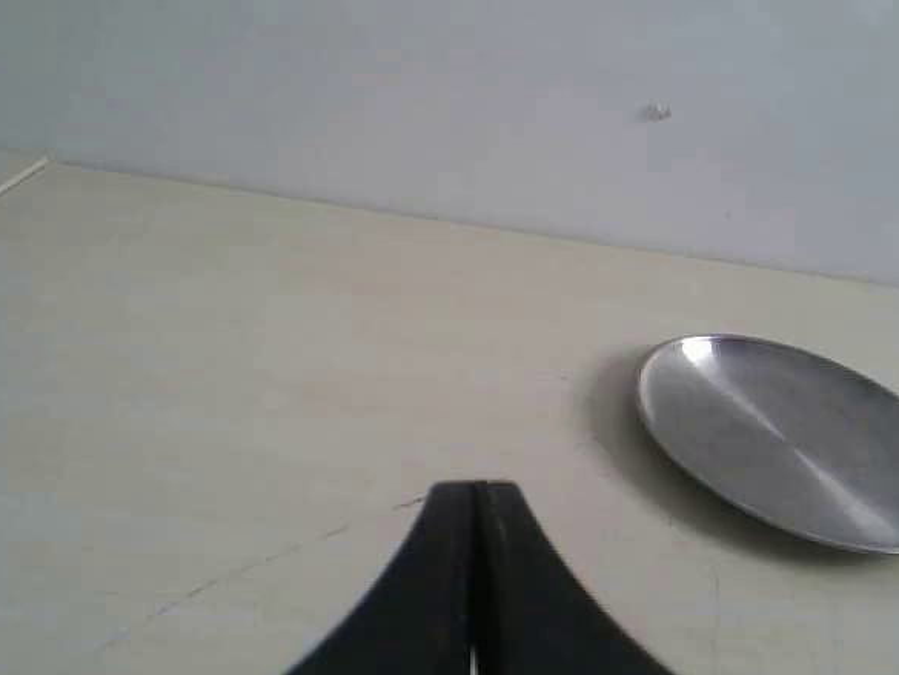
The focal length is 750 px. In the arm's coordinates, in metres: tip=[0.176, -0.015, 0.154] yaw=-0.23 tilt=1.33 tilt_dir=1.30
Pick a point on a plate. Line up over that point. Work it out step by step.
Plate: at (806, 440)
Spot straight below the gripper: below the picture
Offset right in the picture ≈ 0.243 m
Offset up in the picture ≈ 0.280 m
Picture right, in the arm's axes = (cos(yaw), sin(yaw)) = (cos(-0.23), sin(-0.23)) = (0.974, -0.228)
Picture up, in the arm's axes = (-sin(yaw), cos(yaw)) = (0.228, 0.974)
Move = offset right × picture right + offset up × picture up = 0.243 × (0.974, -0.228) + 0.280 × (0.228, 0.974) = (0.301, 0.217) m
Target = tip + move = (0.176, -0.015) + (0.301, 0.217) = (0.477, 0.202) m
Length of the move = √(0.301² + 0.217²) = 0.371 m
Lined up already (within 0.02 m)? 0.371 ≥ 0.02, so no
